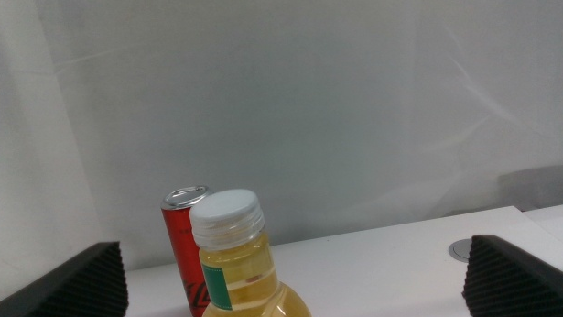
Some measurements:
1. How much distance separates the camera from the yellow bottle at column 242, row 263?
Roughly 217 millimetres.
2. i need the depth for the can at column 185, row 240
Roughly 429 millimetres.
3. What's the distance from my viewpoint to point column 314, row 184?
Roughly 617 millimetres.
4. What's the camera's distance to point column 439, row 285?
Roughly 459 millimetres.
